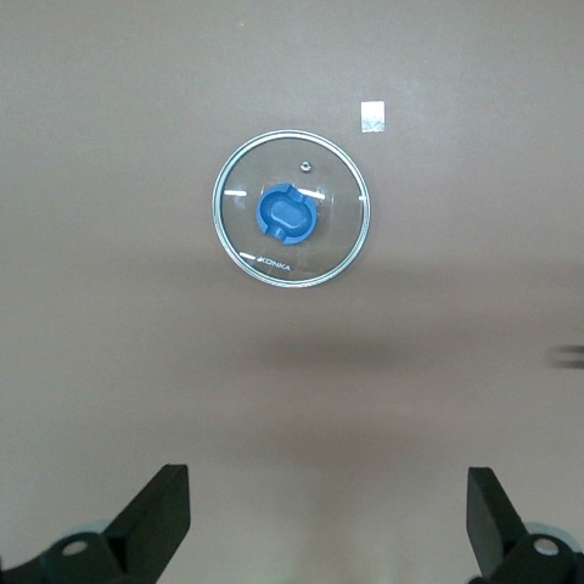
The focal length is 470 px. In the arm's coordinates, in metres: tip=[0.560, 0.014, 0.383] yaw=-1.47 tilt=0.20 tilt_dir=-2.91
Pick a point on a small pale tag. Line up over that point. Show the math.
Small pale tag: at (374, 118)
Going straight down, the gripper lands at: (341, 256)
Error right in the picture ≈ 0.041 m
Error up in the picture ≈ 0.149 m
Picture right, in the arm's axes = (cos(yaw), sin(yaw)) = (cos(-1.47), sin(-1.47)) = (0.101, -0.995)
Picture up, in the arm's axes = (-sin(yaw), cos(yaw)) = (0.995, 0.101)
Move = error right · picture right + error up · picture up = 0.041 · (0.101, -0.995) + 0.149 · (0.995, 0.101) = (0.152, -0.026) m
Target = tip + move = (0.560, 0.014) + (0.152, -0.026) = (0.712, -0.012) m
Length of the move = √(0.152² + (-0.026)²) = 0.154 m
Lined up to begin with (within 0.02 m)? 0.154 ≥ 0.02, so no
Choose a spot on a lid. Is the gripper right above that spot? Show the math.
Lid: at (292, 225)
Going straight down, the gripper lands at: (341, 256)
Error right in the picture ≈ -0.047 m
Error up in the picture ≈ 0.044 m
Picture right, in the arm's axes = (cos(yaw), sin(yaw)) = (cos(-1.47), sin(-1.47)) = (0.101, -0.995)
Picture up, in the arm's axes = (-sin(yaw), cos(yaw)) = (0.995, 0.101)
Move = error right · picture right + error up · picture up = -0.047 · (0.101, -0.995) + 0.044 · (0.995, 0.101) = (0.039, 0.051) m
Target = tip + move = (0.560, 0.014) + (0.039, 0.051) = (0.599, 0.065) m
Length of the move = √(0.039² + 0.051²) = 0.064 m
Lined up (within 0.02 m)? 0.064 ≥ 0.02, so no
